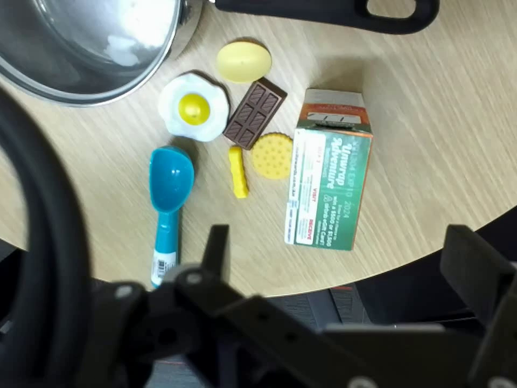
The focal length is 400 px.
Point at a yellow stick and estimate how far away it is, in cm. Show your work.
Position in the image: (238, 173)
Edges: (233, 146), (242, 198)
Span in pixels = √((242 − 233)² + (198 − 146)²) = 53 px
Physical span ≈ 5.4 cm
Depth = focal length × physical span / span in pixels = 400 × 5.4 / 53 = 40.8 cm
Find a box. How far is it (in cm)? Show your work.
Position in the image: (328, 188)
Edges: (290, 164), (366, 173)
Span in pixels = √((366 − 290)² + (173 − 164)²) = 77 px
Physical span ≈ 5.0 cm
Depth = focal length × physical span / span in pixels = 400 × 5.0 / 77 = 26.0 cm
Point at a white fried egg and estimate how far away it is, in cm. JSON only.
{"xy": [195, 108], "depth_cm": 37.1}
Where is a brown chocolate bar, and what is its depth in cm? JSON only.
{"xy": [256, 113], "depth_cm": 36.8}
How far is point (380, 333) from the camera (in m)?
0.096
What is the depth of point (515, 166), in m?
0.366
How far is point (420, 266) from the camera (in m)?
0.711
